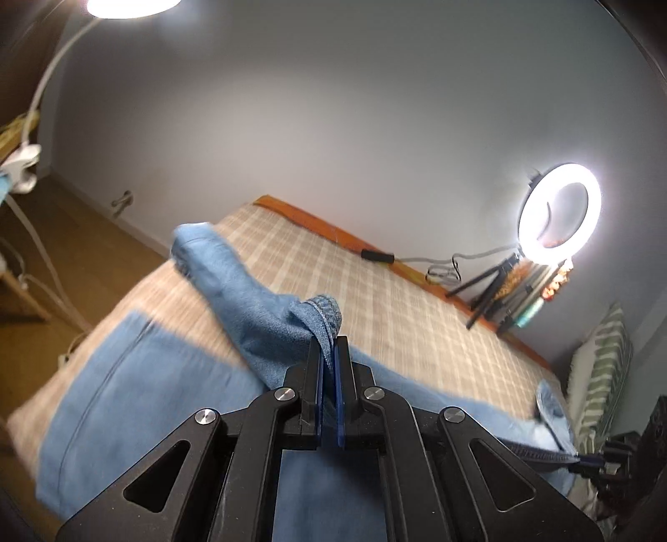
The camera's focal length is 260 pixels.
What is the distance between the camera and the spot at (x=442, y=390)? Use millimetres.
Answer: It's 304 mm away.
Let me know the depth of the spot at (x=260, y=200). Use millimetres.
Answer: Looks like 472 mm.
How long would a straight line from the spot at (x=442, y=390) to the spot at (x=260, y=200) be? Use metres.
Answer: Just about 0.449 m.
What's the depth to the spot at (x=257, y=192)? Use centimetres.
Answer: It's roughly 50.6 cm from the lens.
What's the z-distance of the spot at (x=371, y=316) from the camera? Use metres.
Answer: Approximately 0.354 m.
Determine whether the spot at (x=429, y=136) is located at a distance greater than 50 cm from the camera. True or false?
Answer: False
